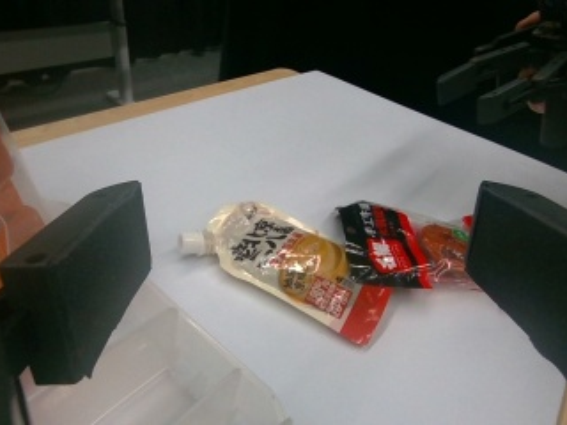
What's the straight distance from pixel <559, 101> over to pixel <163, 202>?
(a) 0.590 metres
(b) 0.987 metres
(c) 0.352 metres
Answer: c
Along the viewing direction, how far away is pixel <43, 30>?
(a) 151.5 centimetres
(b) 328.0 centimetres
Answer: a
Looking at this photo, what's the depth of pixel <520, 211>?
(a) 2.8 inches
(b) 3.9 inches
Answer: a
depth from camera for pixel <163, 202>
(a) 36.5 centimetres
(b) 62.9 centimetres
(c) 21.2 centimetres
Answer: a
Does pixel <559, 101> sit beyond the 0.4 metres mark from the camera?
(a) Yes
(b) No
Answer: b
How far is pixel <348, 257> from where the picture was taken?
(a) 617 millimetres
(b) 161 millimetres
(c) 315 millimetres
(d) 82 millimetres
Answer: c
